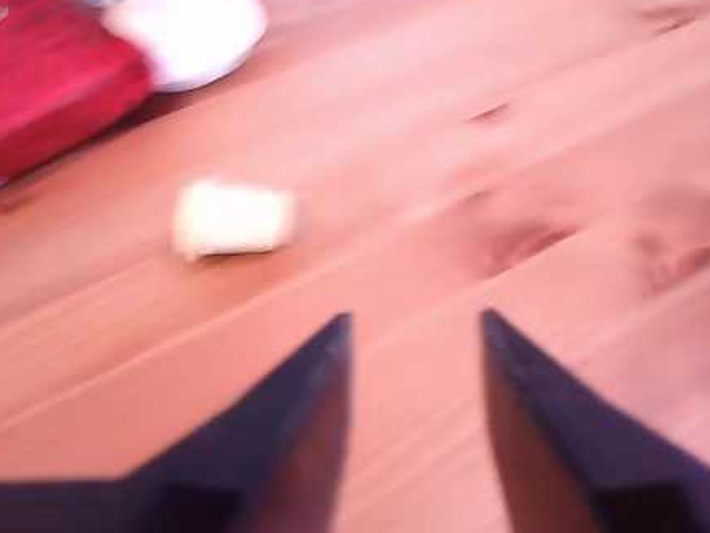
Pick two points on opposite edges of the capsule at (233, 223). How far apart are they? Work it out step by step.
Actual size ≈ 3.2 cm
Edge pixels: (233, 183), (233, 254)
Size in the image = 254 - 183 = 71 px
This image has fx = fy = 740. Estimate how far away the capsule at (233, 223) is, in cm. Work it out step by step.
Depth = focal length * actual size / size in the image = 740 * 3.2 / 71 = 33.4 cm
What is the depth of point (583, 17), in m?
0.473
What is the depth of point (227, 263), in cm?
34.7
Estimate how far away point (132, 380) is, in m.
0.307
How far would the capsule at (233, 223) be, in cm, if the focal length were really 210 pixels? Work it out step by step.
Depth = focal length * actual size / size in the image = 210 * 3.2 / 71 = 9.5 cm
